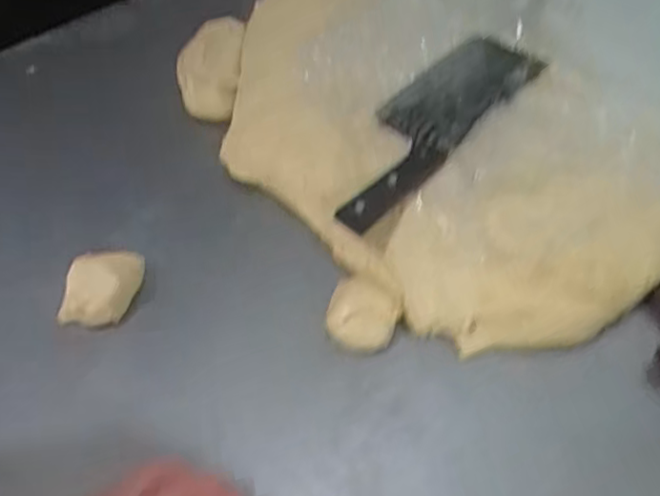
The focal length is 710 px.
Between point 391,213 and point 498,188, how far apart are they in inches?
3.54

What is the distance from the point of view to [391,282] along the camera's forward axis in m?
0.563

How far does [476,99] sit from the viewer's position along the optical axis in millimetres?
649

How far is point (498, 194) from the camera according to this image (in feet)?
1.886

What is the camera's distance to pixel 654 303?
59.0cm

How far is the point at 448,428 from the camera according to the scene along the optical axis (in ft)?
1.762

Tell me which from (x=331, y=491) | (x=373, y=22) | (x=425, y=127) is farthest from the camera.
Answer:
(x=373, y=22)

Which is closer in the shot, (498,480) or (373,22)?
(498,480)

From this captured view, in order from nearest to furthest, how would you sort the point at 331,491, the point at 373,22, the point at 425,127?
the point at 331,491 < the point at 425,127 < the point at 373,22

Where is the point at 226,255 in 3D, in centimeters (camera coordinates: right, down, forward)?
(-8.6, 0.6, 58.6)

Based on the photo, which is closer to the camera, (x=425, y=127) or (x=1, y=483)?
(x=1, y=483)

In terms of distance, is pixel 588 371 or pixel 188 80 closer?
pixel 588 371

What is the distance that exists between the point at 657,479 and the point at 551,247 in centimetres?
18.9

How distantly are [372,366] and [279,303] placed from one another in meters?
0.090

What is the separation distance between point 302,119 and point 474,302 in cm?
23.9

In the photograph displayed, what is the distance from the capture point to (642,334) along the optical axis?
1.879 ft

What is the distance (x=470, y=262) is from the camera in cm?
55.5

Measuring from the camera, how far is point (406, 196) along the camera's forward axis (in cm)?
58.0

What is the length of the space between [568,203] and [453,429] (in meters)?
0.205

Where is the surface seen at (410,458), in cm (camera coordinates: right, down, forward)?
(6.0, 15.8, 53.0)

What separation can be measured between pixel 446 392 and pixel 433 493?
0.076 m

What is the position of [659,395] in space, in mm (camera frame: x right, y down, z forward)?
(254, 114, 546)

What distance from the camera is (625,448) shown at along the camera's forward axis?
0.534 m
